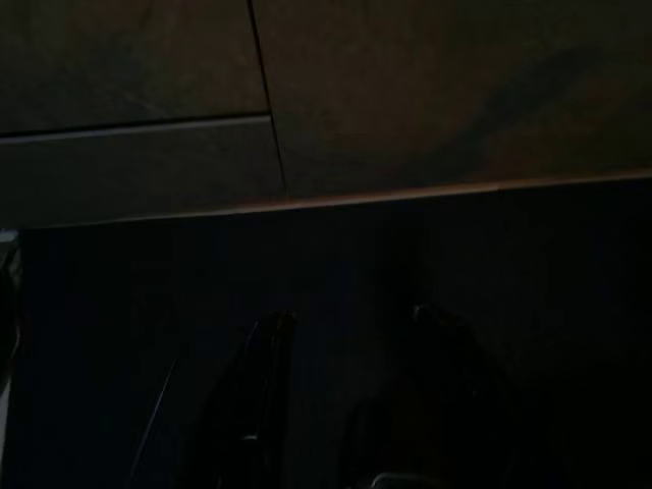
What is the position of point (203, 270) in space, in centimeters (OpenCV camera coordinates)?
(-22.8, 4.8, 74.0)

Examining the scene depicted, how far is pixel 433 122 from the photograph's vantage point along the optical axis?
0.445m

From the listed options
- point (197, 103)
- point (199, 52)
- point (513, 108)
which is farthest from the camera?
point (513, 108)

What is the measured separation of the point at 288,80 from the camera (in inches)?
13.72

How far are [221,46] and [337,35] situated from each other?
85mm

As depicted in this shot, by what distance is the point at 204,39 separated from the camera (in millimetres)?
293

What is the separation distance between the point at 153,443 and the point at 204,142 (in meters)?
0.531

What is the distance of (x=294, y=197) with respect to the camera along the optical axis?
0.628 meters

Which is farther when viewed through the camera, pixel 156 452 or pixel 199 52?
pixel 156 452

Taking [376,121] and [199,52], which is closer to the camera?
[199,52]

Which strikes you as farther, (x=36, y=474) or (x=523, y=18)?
(x=36, y=474)

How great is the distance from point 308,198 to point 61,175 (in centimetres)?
32.1

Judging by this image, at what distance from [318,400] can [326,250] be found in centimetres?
26.0

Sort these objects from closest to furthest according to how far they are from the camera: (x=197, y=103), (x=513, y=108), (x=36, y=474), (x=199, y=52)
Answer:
(x=199, y=52), (x=197, y=103), (x=513, y=108), (x=36, y=474)

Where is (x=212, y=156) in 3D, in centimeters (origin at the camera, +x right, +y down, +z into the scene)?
(-13.4, -9.9, 47.0)

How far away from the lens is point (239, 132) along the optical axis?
0.426 meters

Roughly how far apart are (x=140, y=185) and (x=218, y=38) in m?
0.305

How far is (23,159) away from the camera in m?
0.434

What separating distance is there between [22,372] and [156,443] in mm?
263

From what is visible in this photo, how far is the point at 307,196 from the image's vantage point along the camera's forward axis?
62.8 cm

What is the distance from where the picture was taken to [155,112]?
374mm

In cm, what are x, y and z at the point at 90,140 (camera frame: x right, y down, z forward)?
(-23.8, -10.2, 40.6)

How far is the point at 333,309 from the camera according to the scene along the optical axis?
0.734 meters
